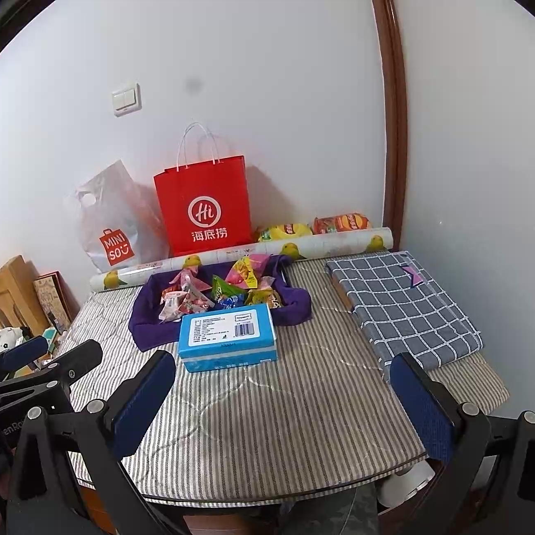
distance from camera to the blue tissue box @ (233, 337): 37.8 cm
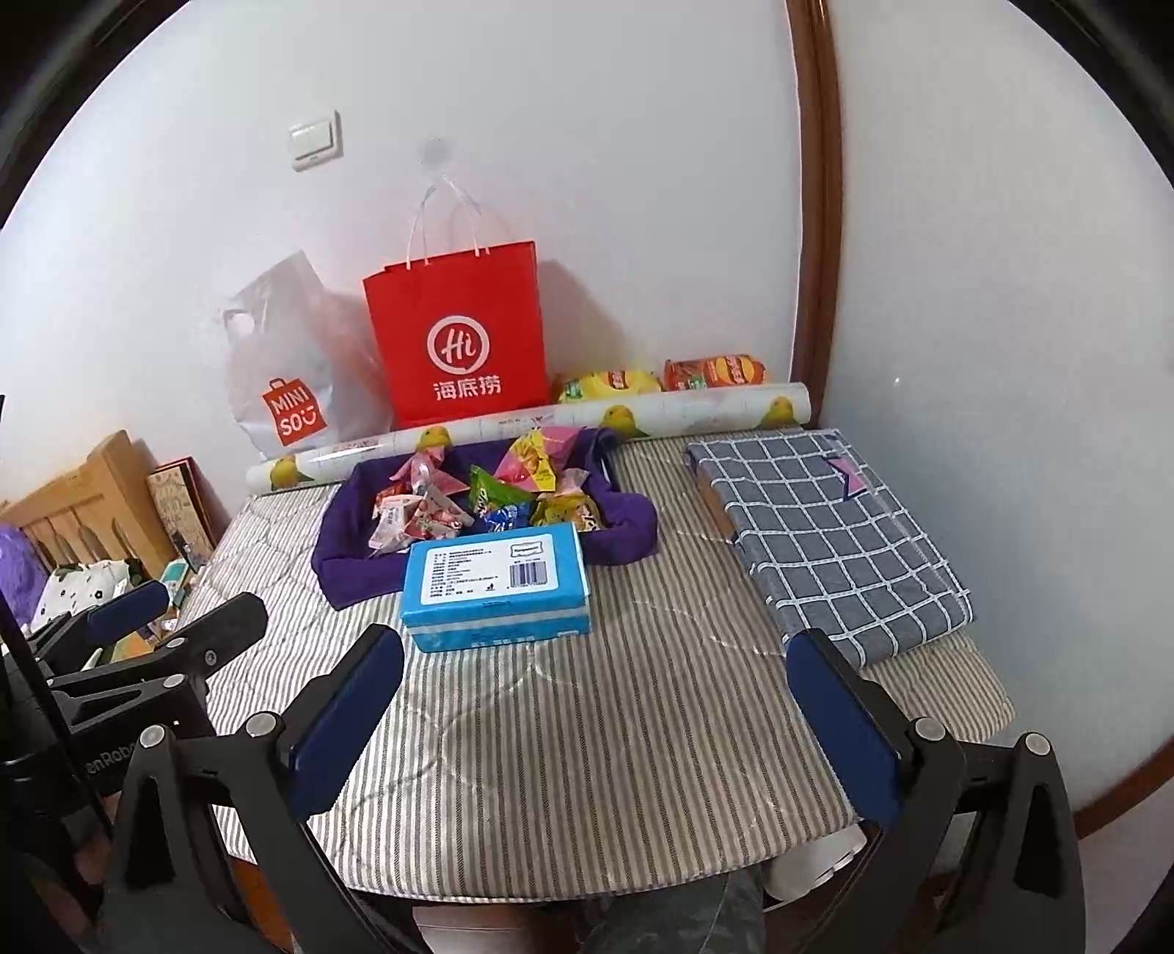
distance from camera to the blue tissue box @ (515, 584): 35.4 cm
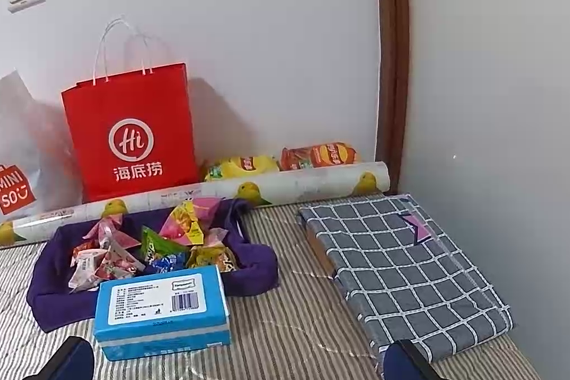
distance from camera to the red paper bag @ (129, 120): 56.2 cm
